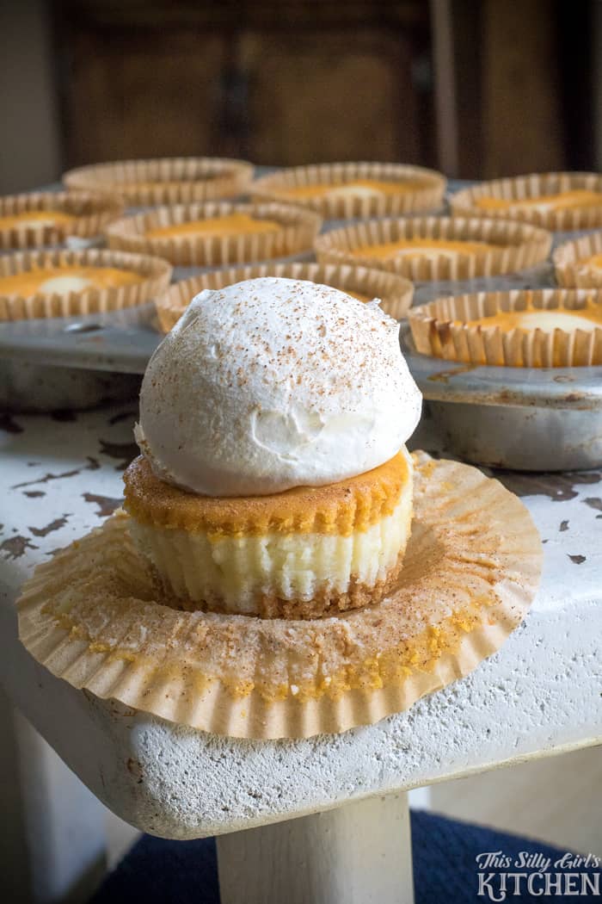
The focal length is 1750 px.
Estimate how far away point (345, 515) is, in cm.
39.5
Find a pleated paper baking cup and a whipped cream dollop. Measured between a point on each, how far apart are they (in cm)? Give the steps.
Pleated paper baking cup: at (292, 656), depth ≈ 38.7 cm
Whipped cream dollop: at (276, 391), depth ≈ 38.8 cm
Difference in the image plane ≈ 5.9 cm
Depth difference = 38.8 - 38.7 = 0.1 cm
Total distance = sqrt(difference in the image plane^2 + depth difference^2) = sqrt(5.9^2 + 0.1^2) = 5.9 cm
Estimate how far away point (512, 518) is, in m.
0.433
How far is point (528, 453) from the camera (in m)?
0.504
